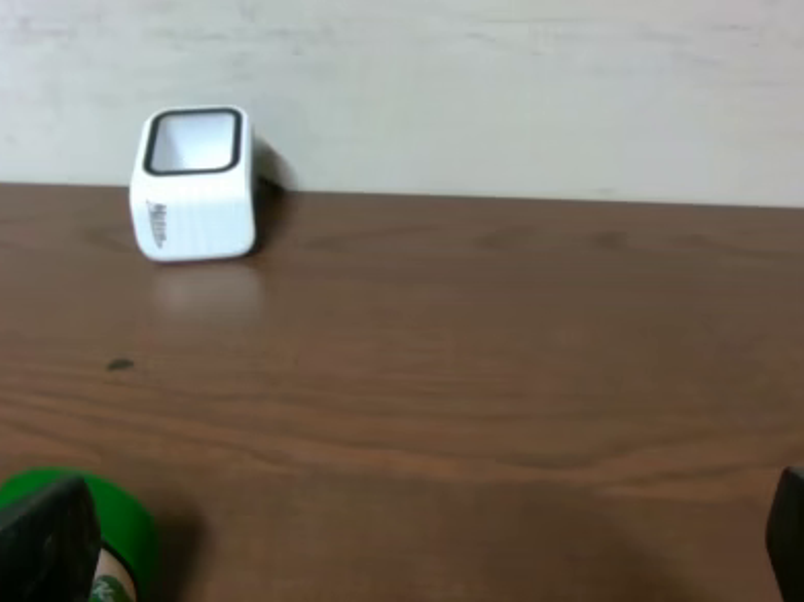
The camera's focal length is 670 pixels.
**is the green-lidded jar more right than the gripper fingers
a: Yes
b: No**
b: No

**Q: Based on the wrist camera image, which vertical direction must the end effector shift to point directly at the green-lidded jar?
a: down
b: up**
a: down

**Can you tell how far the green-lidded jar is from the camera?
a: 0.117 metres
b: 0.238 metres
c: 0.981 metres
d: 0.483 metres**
b: 0.238 metres

